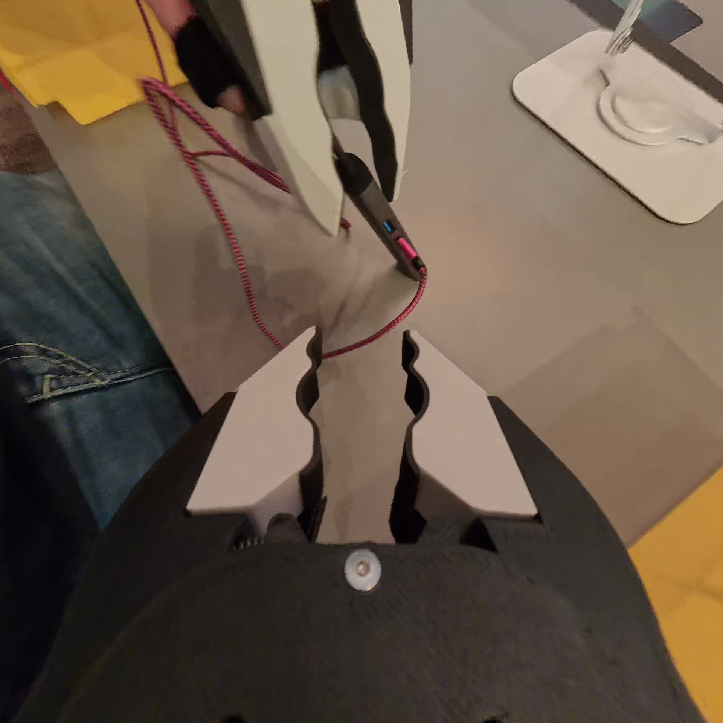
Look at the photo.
From where the picture was taken, the hub located at (x=375, y=203) is about 15.9 centimetres away.
The z-distance from the camera to the spot at pixel (x=175, y=230) is 25.2 centimetres.
In this image, the depth of the table located at (x=508, y=313) is roughly 24.3 centimetres.
The estimated depth of the spot at pixel (x=484, y=250) from the camera is 25.9 centimetres.
Of the two, the spot at pixel (x=492, y=402) and the spot at pixel (x=124, y=507), the one nearest the camera is the spot at pixel (x=124, y=507).
Looking through the camera, the spot at pixel (x=584, y=589) is about 5.1 centimetres away.
